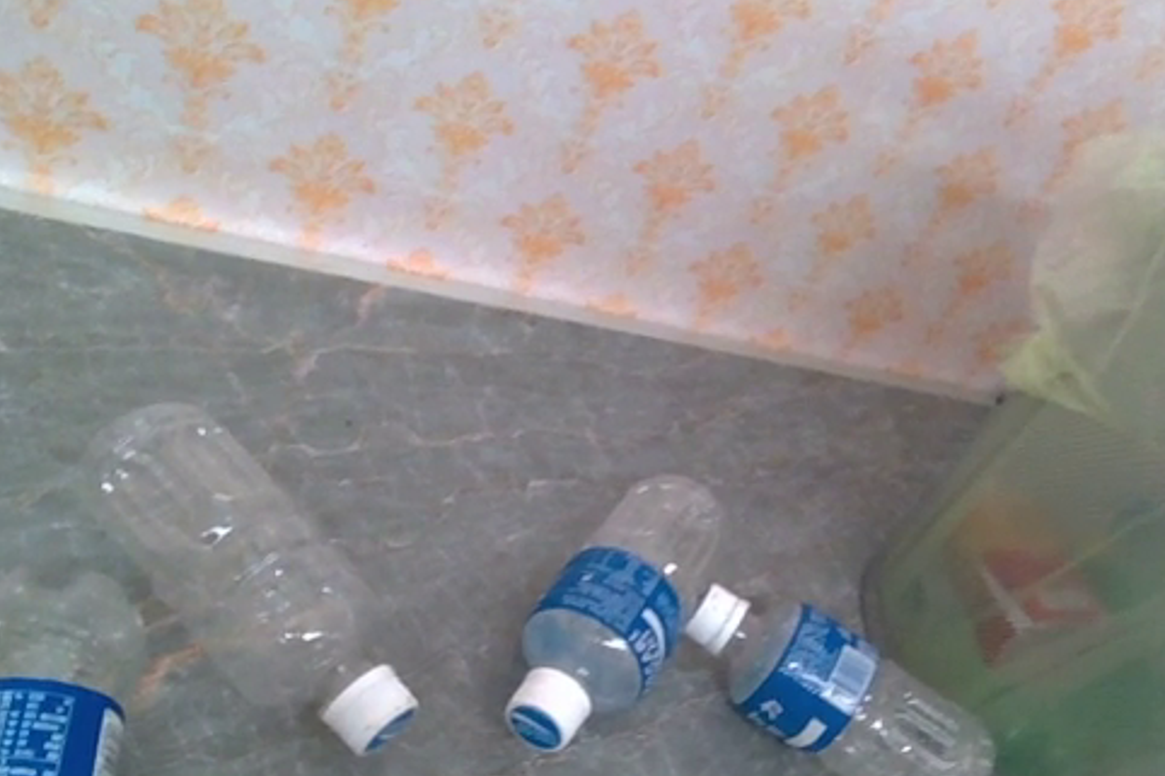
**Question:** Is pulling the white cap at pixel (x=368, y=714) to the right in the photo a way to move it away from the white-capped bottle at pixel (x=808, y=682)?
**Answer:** no

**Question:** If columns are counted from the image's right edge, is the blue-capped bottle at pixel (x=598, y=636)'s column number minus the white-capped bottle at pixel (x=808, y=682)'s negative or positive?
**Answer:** positive

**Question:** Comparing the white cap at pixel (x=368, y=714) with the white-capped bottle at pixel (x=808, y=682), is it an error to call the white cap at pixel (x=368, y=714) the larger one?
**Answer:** yes

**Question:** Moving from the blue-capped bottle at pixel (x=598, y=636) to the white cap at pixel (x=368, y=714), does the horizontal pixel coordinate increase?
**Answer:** no

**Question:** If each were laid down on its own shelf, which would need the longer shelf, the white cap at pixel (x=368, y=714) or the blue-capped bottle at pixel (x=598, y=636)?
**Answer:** the blue-capped bottle

